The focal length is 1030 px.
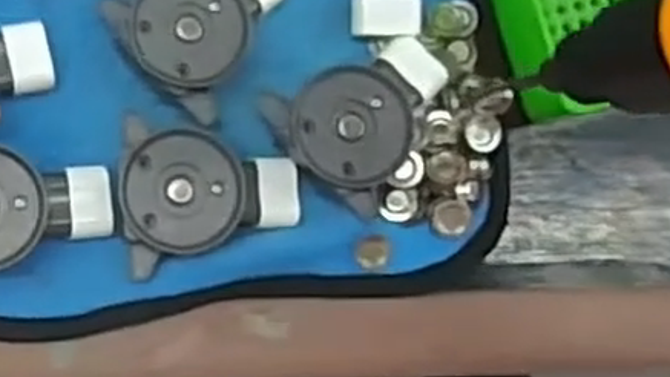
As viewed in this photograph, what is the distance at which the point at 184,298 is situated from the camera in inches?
14.14

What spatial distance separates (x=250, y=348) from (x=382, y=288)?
52 millimetres

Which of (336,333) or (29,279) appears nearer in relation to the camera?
(29,279)

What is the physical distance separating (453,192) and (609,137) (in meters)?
0.070

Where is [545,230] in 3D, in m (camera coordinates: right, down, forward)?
(0.077, 0.015, 0.410)

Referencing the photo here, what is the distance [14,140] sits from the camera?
0.352 meters

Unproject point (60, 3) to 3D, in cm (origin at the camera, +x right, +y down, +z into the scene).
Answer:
(-10.1, -6.8, 36.8)

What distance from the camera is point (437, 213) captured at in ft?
1.283

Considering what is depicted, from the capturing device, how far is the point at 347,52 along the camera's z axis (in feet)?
1.288

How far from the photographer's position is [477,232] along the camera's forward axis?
396mm

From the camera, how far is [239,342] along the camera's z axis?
36.8 cm

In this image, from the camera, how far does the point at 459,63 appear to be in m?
0.395

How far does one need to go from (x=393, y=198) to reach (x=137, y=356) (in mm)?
110

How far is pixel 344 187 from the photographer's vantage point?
0.361 metres

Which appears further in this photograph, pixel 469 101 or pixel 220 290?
pixel 469 101

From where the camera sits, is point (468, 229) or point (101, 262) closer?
point (101, 262)

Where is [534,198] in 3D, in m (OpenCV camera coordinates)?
(0.074, 0.003, 0.412)

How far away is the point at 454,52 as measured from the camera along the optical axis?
1.318 feet

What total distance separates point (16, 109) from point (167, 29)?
0.203ft

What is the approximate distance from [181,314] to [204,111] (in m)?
0.072

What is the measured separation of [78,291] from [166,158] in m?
0.055
